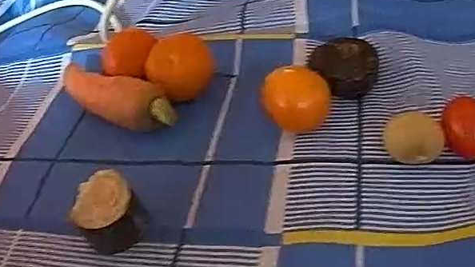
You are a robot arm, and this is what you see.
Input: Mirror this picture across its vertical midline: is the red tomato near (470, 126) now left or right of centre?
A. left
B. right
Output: A.
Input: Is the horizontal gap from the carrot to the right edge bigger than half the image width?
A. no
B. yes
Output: B.
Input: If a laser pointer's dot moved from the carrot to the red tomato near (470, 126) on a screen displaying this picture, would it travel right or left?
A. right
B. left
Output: A.
